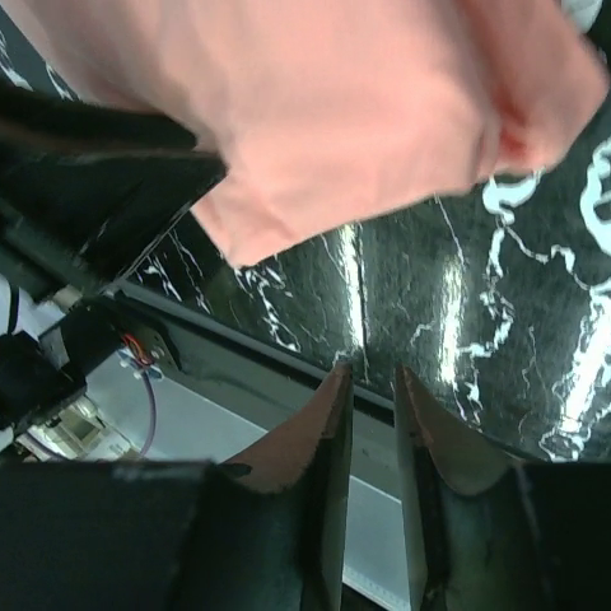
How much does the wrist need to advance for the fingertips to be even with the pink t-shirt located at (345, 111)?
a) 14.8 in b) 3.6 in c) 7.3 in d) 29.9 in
b
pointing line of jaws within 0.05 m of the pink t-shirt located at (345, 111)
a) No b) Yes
b
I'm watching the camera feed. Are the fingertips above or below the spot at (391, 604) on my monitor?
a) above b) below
a
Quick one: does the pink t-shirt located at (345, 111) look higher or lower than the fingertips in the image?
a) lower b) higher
b
